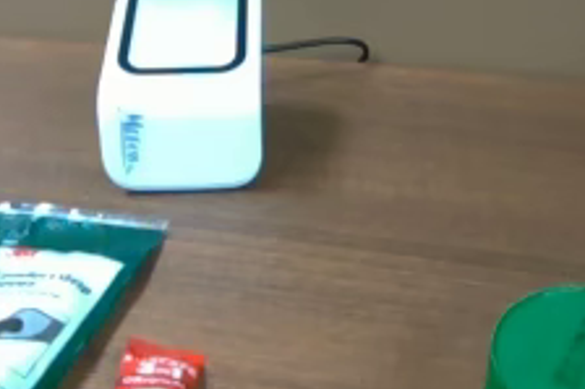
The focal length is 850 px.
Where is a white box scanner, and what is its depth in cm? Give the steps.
Pixel: (184, 48)
Edge pixels: (100, 83), (262, 83)
Span in pixels = 262 - 100 = 162 px
Real span ≈ 8.8 cm
Distance from the camera = focal length × real span / span in pixels = 850 × 8.8 / 162 = 46.2 cm
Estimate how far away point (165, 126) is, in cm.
45.6
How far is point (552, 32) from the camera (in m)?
0.592
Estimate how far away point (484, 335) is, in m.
0.369
